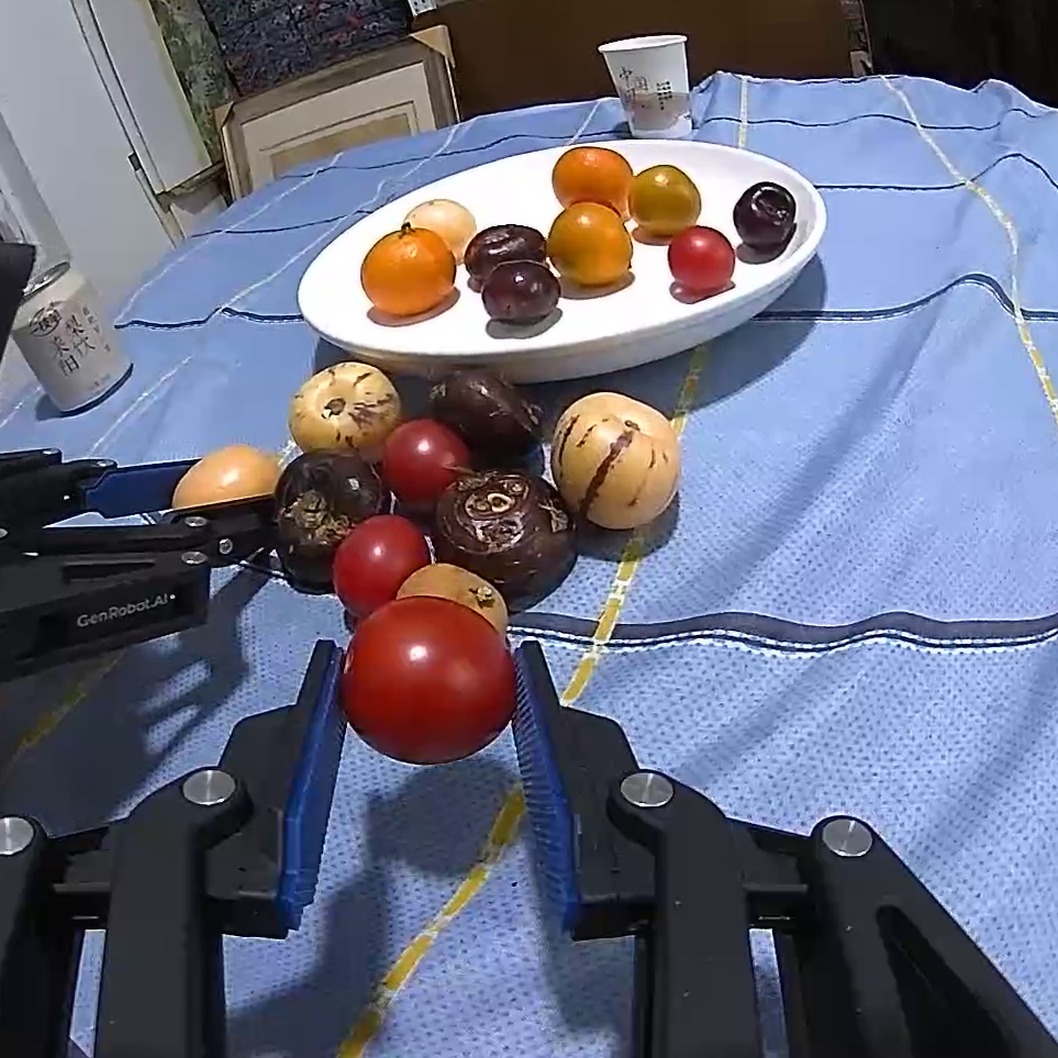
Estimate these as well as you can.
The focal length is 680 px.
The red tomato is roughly 3 centimeters across.
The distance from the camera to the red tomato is 10 centimeters.
